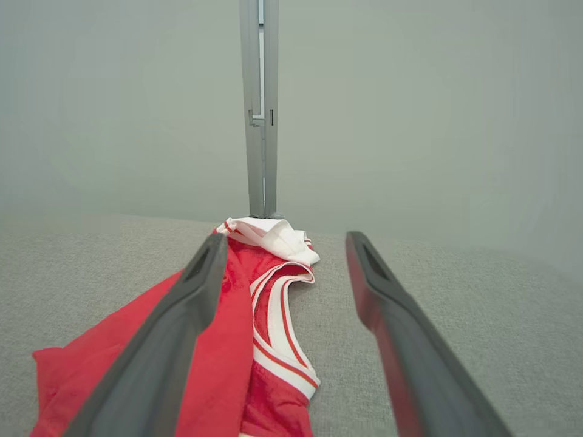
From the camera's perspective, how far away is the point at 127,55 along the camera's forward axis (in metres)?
0.602

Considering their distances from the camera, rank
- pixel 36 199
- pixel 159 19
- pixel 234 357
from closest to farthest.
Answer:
pixel 234 357 → pixel 159 19 → pixel 36 199

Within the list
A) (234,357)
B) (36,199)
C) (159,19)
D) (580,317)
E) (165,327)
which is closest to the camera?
(165,327)

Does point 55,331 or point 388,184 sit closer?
point 55,331

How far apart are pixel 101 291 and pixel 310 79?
519 millimetres

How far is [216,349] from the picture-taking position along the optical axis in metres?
0.229

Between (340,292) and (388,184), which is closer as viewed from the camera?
(340,292)

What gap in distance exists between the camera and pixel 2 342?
0.245 m

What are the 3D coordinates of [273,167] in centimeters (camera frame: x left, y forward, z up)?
(4.2, 69.1, 11.8)

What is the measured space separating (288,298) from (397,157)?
1.507 feet

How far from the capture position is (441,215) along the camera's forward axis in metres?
0.693

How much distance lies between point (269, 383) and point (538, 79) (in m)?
0.682

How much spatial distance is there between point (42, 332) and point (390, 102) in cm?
64.1

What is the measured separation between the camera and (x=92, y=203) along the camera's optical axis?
77.9 centimetres

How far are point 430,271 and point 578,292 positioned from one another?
174 millimetres

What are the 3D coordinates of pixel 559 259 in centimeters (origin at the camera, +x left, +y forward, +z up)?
(-62.1, 70.6, -9.5)

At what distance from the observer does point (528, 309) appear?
33.0 centimetres

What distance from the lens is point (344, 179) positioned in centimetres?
68.6

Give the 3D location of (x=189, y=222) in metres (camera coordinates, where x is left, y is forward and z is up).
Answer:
(0.162, 0.464, -0.006)

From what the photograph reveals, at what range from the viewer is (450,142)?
0.621 meters

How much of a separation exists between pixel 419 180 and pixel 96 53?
29.66 inches

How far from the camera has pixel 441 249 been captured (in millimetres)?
431

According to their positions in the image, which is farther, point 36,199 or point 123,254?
point 36,199
